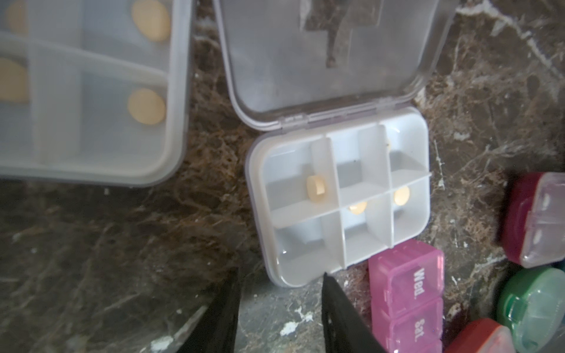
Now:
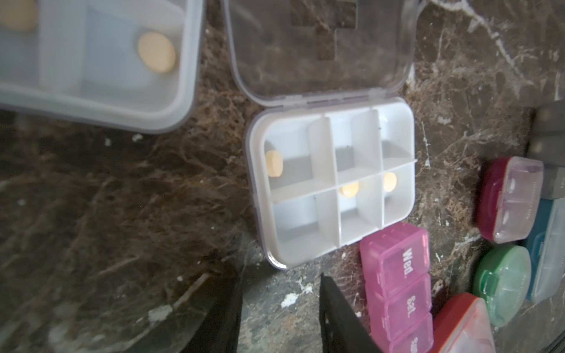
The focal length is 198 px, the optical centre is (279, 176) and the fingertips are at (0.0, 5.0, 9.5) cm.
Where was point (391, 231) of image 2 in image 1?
[403, 247]
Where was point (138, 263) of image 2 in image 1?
[139, 298]
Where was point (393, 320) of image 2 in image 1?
[398, 342]
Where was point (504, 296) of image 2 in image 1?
[534, 324]
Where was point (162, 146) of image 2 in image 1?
[157, 190]
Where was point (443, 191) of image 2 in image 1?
[460, 211]
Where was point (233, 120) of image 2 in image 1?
[225, 159]
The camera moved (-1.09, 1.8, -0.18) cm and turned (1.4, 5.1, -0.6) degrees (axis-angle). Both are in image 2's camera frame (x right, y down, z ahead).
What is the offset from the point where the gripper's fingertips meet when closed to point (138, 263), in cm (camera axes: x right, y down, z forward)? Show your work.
Same point in image 1: (139, 298)
Lens distortion: small
With the camera's turn undone = (139, 298) rotated by (-1.4, -5.1, 0.6) degrees = (107, 312)
Parallax in y = 312 - 263 = 49 px
Pixels from centre = 312 - 176 = 136 px
Depth = (focal length * move down - pixels from centre * move ahead) / parallax = (198 * 1.8 - 136 * (-0.18)) / 49 = (356.4 - (-24.48)) / 49 = 380.88 / 49 = 7.8 cm
Right of the camera ~ -5.6 cm
Down from the camera ~ 3.2 cm
Offset = (right, down, depth) - fingertips = (-5.6, 3.2, 7.8) - (0.0, 5.0, 9.5) = (-5.6, -1.8, -1.7) cm
Between the fingers? no
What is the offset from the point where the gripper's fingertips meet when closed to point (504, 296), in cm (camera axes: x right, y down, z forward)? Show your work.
Same point in image 1: (534, 324)
Lens distortion: small, but non-square pixels can throw off triangulation
Depth by eye ~ 18.1 cm
Right of the camera ~ 20.6 cm
Down from the camera ~ 10.3 cm
Offset = (right, down, depth) - fingertips = (20.6, 10.3, 18.1) - (0.0, 5.0, 9.5) = (20.6, 5.3, 8.6) cm
Between the fingers? no
